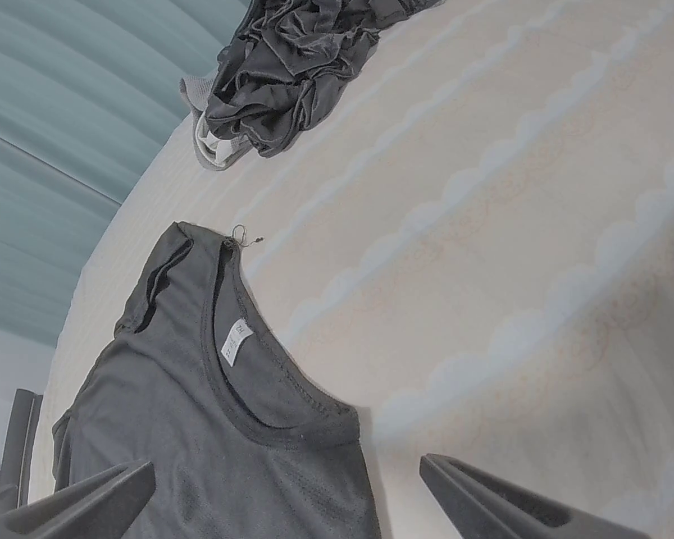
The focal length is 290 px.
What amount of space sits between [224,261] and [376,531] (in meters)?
0.227

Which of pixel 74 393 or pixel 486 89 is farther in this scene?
pixel 74 393

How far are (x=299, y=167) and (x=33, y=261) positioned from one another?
216.7 cm

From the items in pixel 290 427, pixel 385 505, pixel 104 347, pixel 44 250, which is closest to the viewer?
pixel 385 505

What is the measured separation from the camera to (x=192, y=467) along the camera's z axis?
0.155 meters

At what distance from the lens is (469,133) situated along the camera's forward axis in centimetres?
16.7

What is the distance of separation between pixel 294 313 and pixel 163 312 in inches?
7.46

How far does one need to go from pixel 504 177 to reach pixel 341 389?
0.135m

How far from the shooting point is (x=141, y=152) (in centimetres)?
126.8

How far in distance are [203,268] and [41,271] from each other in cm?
212.2

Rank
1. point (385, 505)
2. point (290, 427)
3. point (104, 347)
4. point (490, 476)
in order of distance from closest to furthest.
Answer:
point (490, 476) < point (385, 505) < point (290, 427) < point (104, 347)

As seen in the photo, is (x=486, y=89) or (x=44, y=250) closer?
(x=486, y=89)

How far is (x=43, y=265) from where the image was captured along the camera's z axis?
1333mm

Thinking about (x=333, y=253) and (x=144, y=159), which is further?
(x=144, y=159)

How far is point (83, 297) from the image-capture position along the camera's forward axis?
765 millimetres

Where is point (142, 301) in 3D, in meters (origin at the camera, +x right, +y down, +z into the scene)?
(-0.236, 0.033, 0.303)

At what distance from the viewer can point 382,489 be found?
0.100 meters

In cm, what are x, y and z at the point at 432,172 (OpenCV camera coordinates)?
(5.7, -5.7, 17.0)

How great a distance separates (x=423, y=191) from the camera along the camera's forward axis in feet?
0.548

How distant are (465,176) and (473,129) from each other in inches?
1.49

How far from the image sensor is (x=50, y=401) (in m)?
0.563

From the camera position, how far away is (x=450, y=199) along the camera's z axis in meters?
0.154

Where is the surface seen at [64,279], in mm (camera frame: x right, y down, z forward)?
(-1851, -4, 1464)
